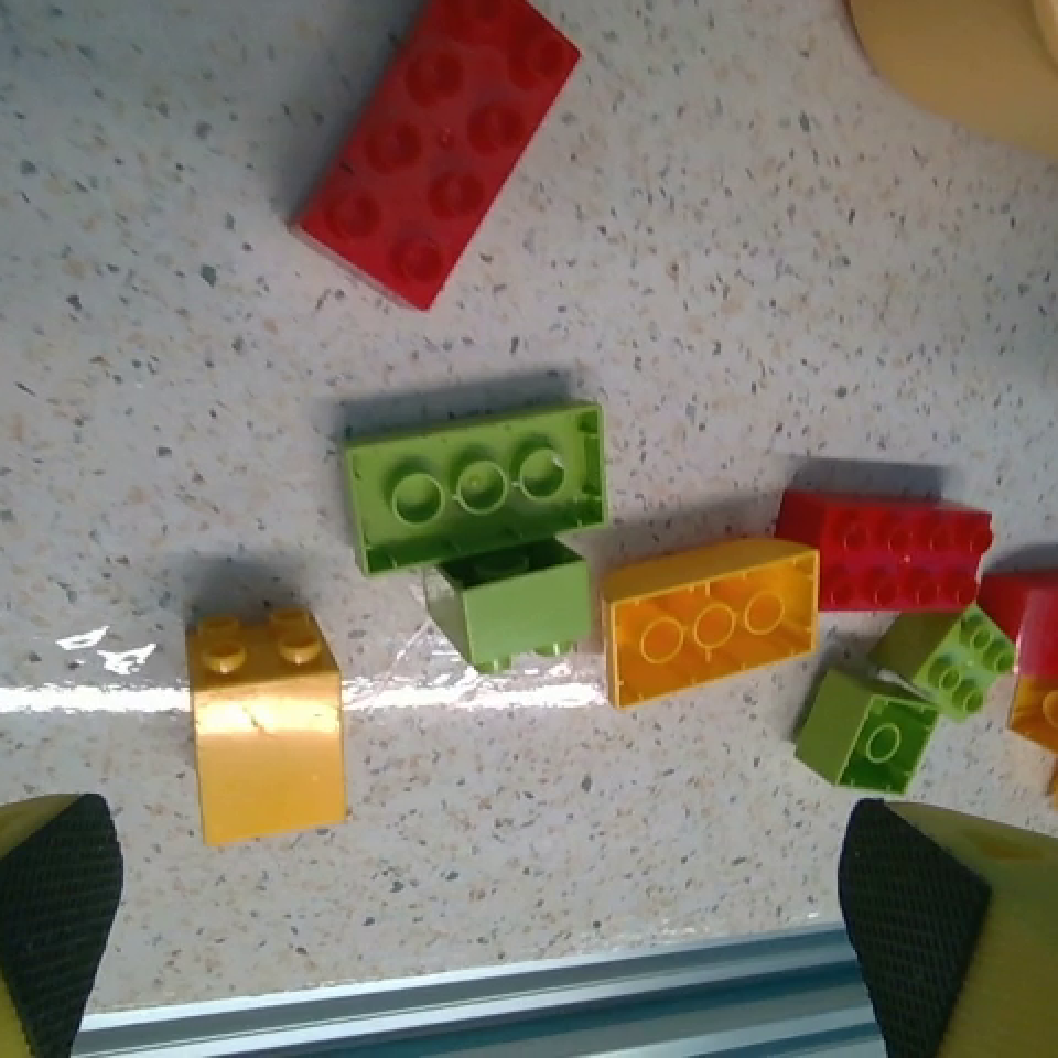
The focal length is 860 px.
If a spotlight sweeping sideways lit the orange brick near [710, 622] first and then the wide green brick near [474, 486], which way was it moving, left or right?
Left
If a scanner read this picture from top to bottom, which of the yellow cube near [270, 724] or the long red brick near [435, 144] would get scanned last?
The yellow cube
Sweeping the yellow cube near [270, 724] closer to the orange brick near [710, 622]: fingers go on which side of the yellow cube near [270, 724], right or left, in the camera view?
Left
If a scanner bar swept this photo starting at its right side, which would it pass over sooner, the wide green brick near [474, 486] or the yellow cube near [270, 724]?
The wide green brick
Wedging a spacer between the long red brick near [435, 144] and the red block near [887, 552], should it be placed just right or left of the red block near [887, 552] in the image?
Left
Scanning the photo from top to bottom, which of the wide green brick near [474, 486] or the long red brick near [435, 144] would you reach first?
The long red brick
